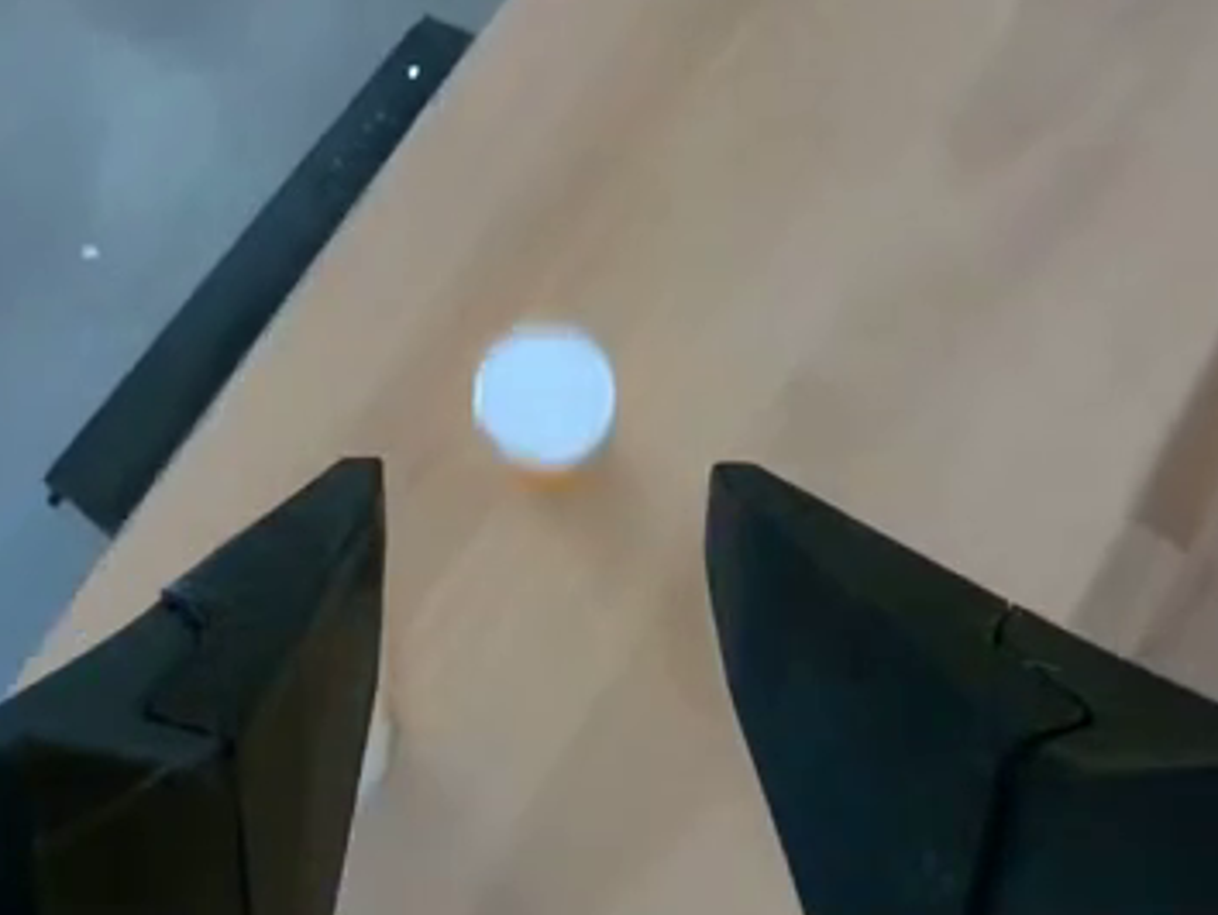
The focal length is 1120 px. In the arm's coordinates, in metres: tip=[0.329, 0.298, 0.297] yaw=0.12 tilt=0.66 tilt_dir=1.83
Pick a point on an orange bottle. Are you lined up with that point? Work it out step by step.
Orange bottle: at (545, 400)
Going straight down, the gripper lands at: (586, 607)
Offset right in the picture ~ -0.006 m
Offset up in the picture ~ 0.035 m
Picture right, in the arm's axes = (cos(yaw), sin(yaw)) = (cos(0.12), sin(0.12)) = (0.993, 0.120)
Picture up, in the arm's axes = (-sin(yaw), cos(yaw)) = (-0.120, 0.993)
Move = offset right * picture right + offset up * picture up = -0.006 * (0.993, 0.120) + 0.035 * (-0.120, 0.993) = (-0.010, 0.034) m
New position = tip + move = (0.329, 0.298) + (-0.010, 0.034) = (0.319, 0.332) m
Length of the move = sqrt((-0.010)**2 + 0.034**2) = 0.035 m
Lined up (within 0.02 m)? 0.035 >= 0.02, so no
